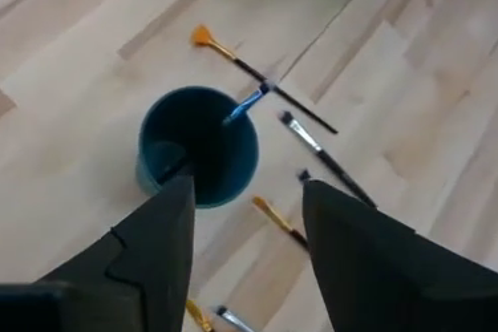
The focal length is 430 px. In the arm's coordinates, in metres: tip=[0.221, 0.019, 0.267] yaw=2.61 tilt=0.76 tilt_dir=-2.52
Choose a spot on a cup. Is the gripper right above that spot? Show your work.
Cup: at (197, 148)
Where the gripper would land: (106, 246)
Offset right in the image ≈ 0.067 m
Offset up in the image ≈ 0.081 m
Image right, in the arm's axes = (cos(yaw), sin(yaw)) = (cos(2.61), sin(2.61)) = (-0.862, 0.507)
Image up, in the arm's axes = (-sin(yaw), cos(yaw)) = (-0.507, -0.862)
Move = offset right · image right + offset up · image up = 0.067 · (-0.862, 0.507) + 0.081 · (-0.507, -0.862) = (-0.099, -0.036) m
New position = tip + move = (0.221, 0.019) + (-0.099, -0.036) = (0.122, -0.017) m
Length of the move = √((-0.099)² + (-0.036)²) = 0.105 m
Lined up (within 0.02 m)? 0.105 ≥ 0.02, so no
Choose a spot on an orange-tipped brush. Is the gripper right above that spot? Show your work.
Orange-tipped brush: at (242, 65)
Where the gripper would land: (106, 246)
Offset right in the image ≈ 0.117 m
Offset up in the image ≈ 0.173 m
Image right, in the arm's axes = (cos(yaw), sin(yaw)) = (cos(2.61), sin(2.61)) = (-0.862, 0.507)
Image up, in the arm's axes = (-sin(yaw), cos(yaw)) = (-0.507, -0.862)
Move = offset right · image right + offset up · image up = 0.117 · (-0.862, 0.507) + 0.173 · (-0.507, -0.862) = (-0.189, -0.090) m
New position = tip + move = (0.221, 0.019) + (-0.189, -0.090) = (0.032, -0.071) m
Length of the move = √((-0.189)² + (-0.090)²) = 0.209 m
Lined up (within 0.02 m)? 0.209 ≥ 0.02, so no
